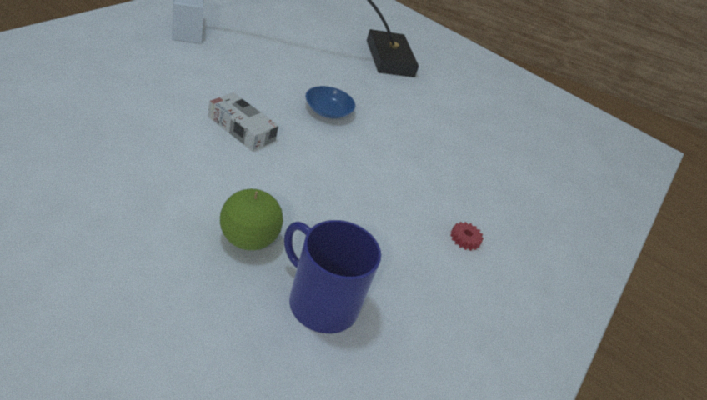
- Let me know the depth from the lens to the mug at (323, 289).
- 23.5 inches
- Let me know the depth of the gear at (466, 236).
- 31.7 inches
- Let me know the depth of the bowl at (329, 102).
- 38.9 inches
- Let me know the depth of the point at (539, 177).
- 38.6 inches
